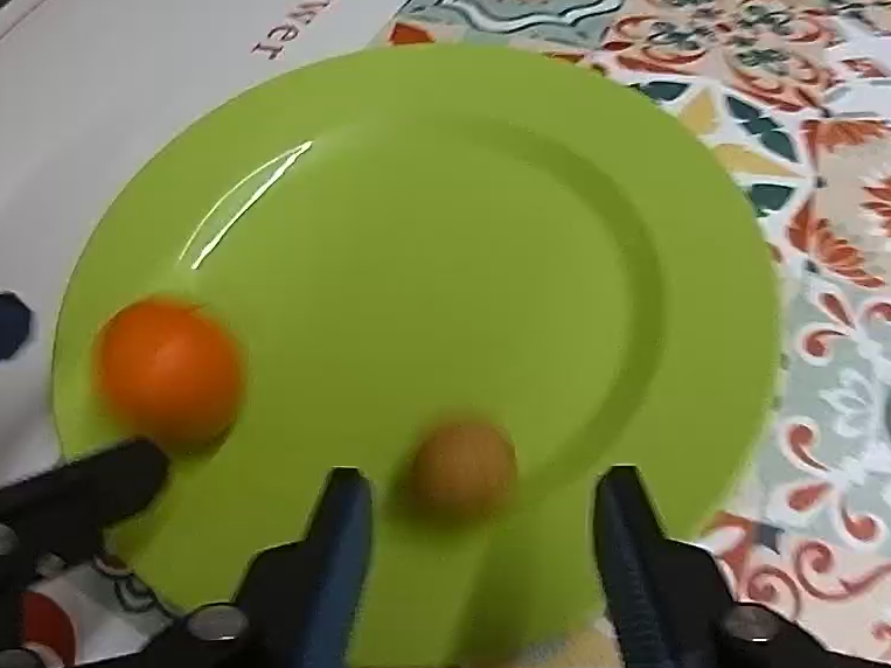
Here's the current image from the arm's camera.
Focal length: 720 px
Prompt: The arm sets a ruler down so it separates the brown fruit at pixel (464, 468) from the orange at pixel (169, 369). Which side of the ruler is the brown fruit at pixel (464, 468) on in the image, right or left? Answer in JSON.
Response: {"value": "right"}

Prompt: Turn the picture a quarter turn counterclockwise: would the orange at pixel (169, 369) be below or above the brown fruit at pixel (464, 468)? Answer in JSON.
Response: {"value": "below"}

